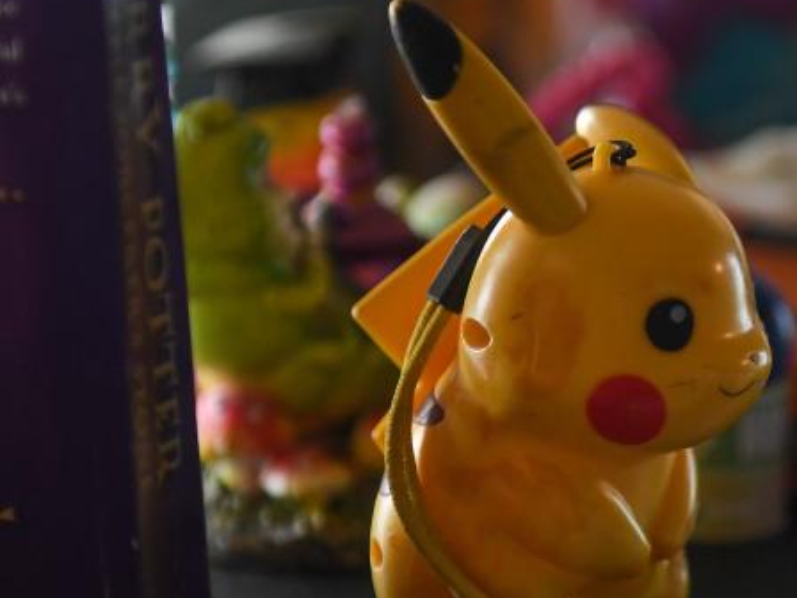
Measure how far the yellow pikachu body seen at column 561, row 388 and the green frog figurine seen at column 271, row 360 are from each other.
7.8 cm

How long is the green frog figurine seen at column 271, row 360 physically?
7.2 cm

